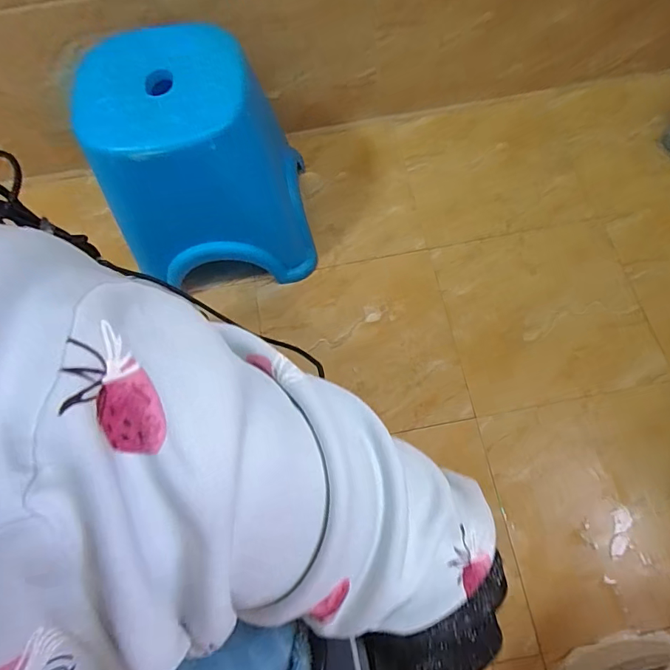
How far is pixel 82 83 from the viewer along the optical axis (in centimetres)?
64.0

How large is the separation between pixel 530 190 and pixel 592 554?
61.1 centimetres

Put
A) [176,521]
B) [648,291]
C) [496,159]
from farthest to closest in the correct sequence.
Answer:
[496,159]
[648,291]
[176,521]

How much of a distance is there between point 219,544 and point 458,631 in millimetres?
158

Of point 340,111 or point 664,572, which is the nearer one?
point 664,572

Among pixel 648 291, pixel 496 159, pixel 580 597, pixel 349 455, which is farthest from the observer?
pixel 496 159

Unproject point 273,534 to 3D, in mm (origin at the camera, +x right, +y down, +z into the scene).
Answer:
(-20, 67, 152)

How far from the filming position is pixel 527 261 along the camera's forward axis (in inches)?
30.29

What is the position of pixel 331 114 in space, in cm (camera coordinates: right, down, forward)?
(-0.3, -42.9, 93.3)

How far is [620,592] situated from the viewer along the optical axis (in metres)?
0.552

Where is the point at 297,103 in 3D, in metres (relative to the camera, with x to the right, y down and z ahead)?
(-0.067, -0.435, 0.908)

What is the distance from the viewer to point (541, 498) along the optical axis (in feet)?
1.982

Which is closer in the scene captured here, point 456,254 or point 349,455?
point 349,455

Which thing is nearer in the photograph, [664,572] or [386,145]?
[664,572]

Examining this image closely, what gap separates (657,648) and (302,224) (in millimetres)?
759

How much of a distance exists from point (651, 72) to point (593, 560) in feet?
3.105

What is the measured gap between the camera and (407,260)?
2.616 feet

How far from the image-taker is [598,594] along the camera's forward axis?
55.0 cm

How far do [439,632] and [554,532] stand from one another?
1.500 feet

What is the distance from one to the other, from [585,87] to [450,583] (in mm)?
1055

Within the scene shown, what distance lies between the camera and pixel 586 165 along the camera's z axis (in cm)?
85.3

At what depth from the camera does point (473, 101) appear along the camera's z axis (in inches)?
36.68

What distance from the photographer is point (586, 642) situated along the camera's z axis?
52.8 cm
